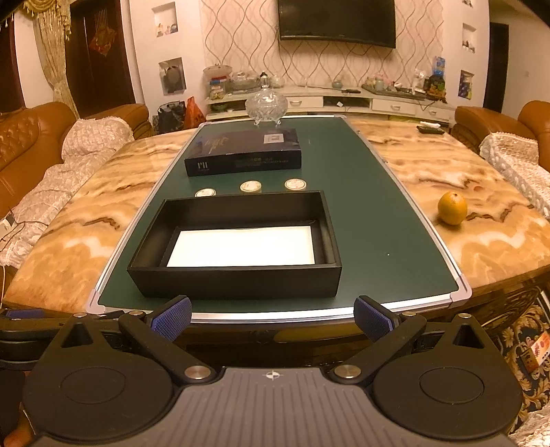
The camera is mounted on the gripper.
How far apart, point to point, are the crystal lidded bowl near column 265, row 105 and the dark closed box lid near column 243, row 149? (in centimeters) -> 32.9 cm
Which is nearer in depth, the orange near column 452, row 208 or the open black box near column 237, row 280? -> the open black box
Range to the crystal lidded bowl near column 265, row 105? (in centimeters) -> 79.2 cm
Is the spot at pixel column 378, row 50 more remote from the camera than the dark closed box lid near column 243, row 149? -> yes
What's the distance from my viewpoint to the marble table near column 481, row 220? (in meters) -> 0.428 m
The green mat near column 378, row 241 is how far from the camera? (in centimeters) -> 38.8 cm
